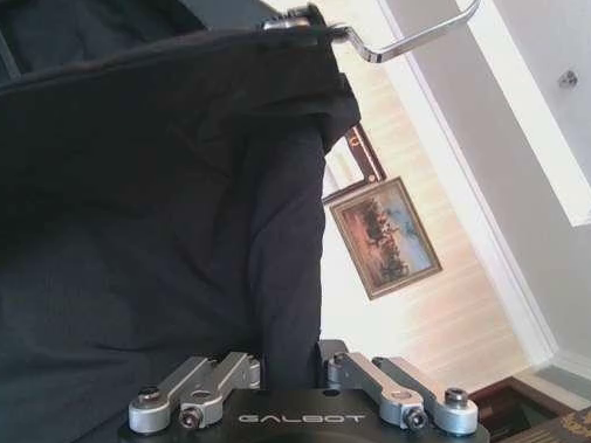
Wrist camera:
Is the gap between the camera and the point at x=428, y=353 smaller than 500 cm?
[1] Yes [2] No
Answer: 1
Tell me how far it is between the point at x=482, y=175 and the point at x=499, y=269.
[1] 146 cm [2] 76 cm
Answer: 2
what is distance between the point at x=417, y=208 and the point at x=507, y=409
[1] 359 cm [2] 781 cm [3] 165 cm [4] 76 cm
Answer: 3
Need depth of the point at x=411, y=244 from the camera.
[1] 690 cm [2] 371 cm [3] 199 cm
Answer: 2
